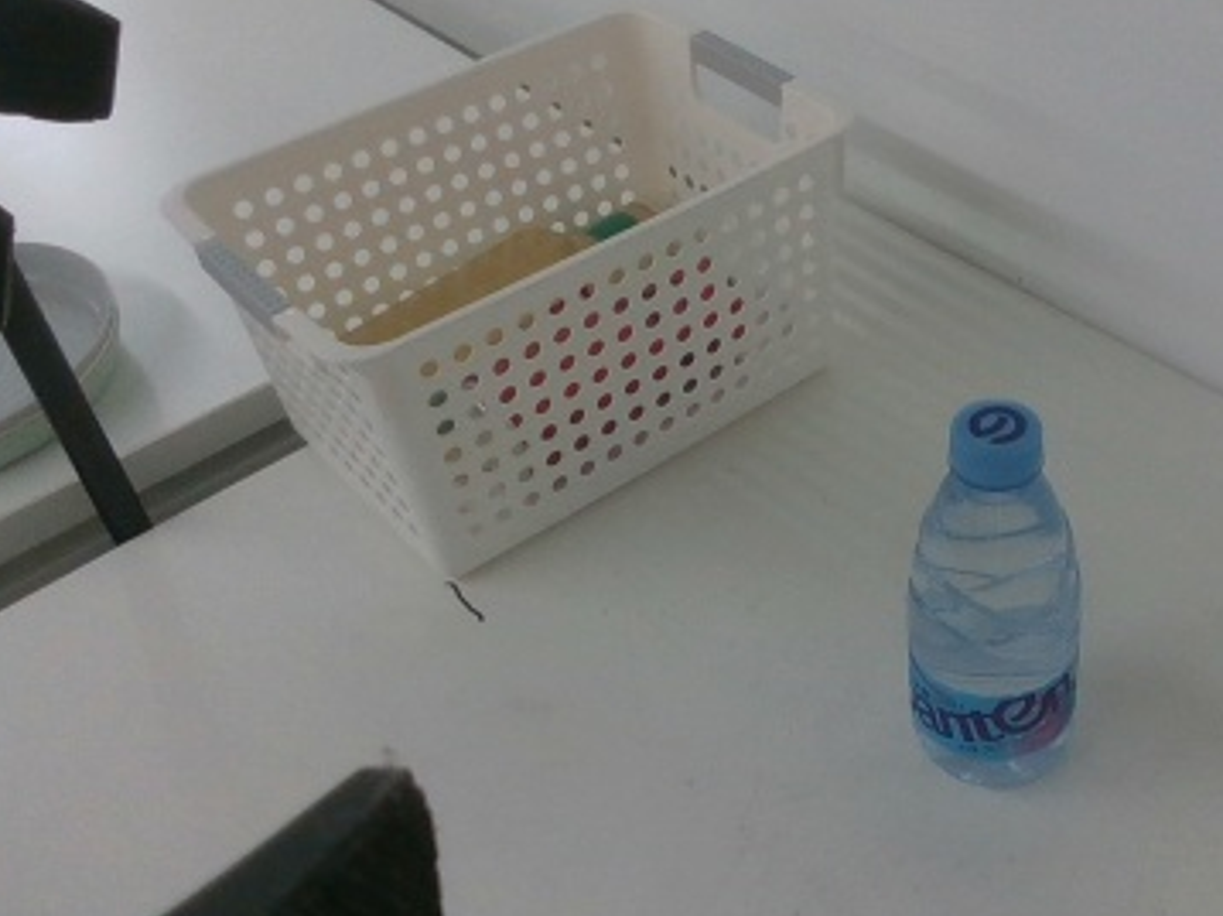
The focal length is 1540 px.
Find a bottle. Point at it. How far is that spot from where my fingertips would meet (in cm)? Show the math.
Where the fingertips would meet: at (913, 888), depth ≈ 11.9 cm
Bottle: at (999, 593), depth ≈ 52.6 cm
Forward = object depth - fingertip depth = 52.6 - 11.9 = 40.7 cm
Right of the fingertips ≈ 5.2 cm
Down from the fingertips ≈ 0.8 cm
Total distance = √(forward² + right² + down²) = √(40.7² + 5.2² + 0.8²) = 41.0 cm
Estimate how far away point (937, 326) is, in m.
0.835
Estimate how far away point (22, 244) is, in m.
0.868
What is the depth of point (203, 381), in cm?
80.4
